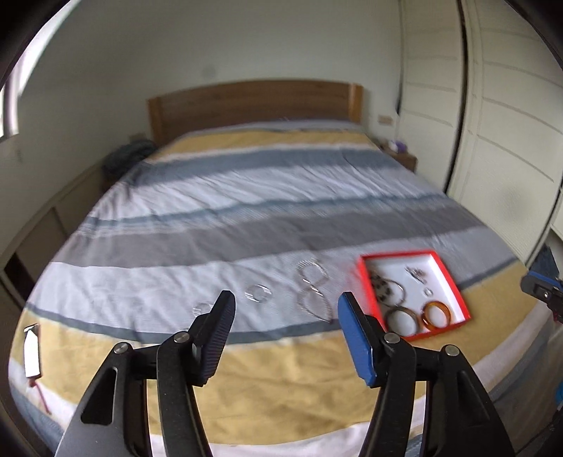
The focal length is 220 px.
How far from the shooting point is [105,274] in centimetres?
41.3

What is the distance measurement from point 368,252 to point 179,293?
1.431 ft

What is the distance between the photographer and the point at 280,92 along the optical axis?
4.798 feet

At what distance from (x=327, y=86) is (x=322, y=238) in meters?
1.609

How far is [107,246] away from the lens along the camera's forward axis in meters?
0.504

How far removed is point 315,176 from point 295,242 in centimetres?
45.6

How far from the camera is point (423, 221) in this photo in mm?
603

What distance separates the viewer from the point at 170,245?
0.528 m

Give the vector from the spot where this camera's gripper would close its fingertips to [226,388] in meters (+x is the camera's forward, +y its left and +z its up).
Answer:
(0.128, 0.089, -0.186)

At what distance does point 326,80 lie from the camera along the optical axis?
1450 millimetres

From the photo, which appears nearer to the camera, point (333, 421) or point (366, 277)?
point (333, 421)

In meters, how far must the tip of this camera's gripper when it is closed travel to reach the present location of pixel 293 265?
0.336

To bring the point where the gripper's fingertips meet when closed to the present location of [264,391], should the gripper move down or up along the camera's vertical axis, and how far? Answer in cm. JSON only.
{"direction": "down", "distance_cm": 18.5}

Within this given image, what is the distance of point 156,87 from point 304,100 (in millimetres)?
1278

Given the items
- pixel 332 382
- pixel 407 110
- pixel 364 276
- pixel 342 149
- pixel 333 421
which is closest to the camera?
pixel 333 421

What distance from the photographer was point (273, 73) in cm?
138.8

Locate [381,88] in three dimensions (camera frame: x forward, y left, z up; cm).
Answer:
(155.1, -90.8, 144.0)

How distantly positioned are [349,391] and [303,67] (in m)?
2.007

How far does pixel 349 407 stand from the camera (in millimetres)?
234

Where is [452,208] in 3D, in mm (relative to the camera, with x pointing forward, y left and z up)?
(684, -674, 128)

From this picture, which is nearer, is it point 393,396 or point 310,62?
point 393,396

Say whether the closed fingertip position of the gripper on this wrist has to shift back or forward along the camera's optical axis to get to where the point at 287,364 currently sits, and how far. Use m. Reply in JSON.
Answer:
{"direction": "forward", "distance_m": 0.164}

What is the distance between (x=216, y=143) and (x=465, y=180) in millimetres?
1797

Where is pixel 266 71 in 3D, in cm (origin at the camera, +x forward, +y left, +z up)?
(136.4, 15.7, 136.7)

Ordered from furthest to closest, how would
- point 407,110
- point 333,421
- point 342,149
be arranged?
point 407,110, point 342,149, point 333,421

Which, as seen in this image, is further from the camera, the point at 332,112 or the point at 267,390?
the point at 332,112

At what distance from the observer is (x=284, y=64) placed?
1.349m
